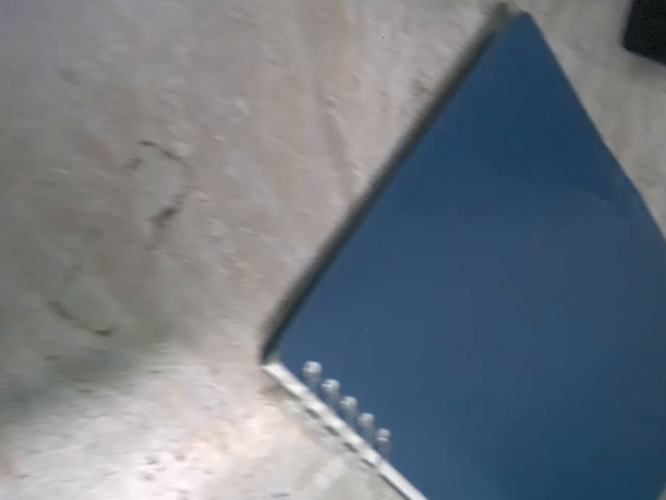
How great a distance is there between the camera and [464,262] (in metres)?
0.210

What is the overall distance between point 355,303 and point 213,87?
3.29 inches

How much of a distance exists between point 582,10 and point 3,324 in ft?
0.802

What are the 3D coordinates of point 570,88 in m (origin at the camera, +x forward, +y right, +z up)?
(0.234, 0.093, 0.060)

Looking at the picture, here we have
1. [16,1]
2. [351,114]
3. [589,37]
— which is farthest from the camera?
[589,37]

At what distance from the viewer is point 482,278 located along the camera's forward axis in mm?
214

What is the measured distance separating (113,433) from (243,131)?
0.098 metres

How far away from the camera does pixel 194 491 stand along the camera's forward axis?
156mm

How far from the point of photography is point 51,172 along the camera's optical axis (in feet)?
0.441

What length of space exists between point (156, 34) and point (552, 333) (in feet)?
0.632

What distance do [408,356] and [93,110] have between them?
5.32 inches

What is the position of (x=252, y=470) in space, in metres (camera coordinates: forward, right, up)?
(0.167, -0.028, -0.071)

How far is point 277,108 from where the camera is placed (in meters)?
0.169

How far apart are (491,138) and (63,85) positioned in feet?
0.510

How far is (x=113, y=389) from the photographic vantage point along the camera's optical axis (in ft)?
0.470

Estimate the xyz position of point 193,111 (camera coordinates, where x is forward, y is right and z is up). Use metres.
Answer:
(0.155, -0.044, 0.039)

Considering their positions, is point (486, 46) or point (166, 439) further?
point (486, 46)

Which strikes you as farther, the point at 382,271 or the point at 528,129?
the point at 528,129

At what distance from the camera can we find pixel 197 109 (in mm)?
156

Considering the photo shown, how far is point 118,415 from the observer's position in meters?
0.144

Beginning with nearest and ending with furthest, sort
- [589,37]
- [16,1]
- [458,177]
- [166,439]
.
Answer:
[16,1] < [166,439] < [458,177] < [589,37]

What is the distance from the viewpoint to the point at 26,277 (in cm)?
13.1

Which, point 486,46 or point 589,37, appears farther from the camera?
point 589,37
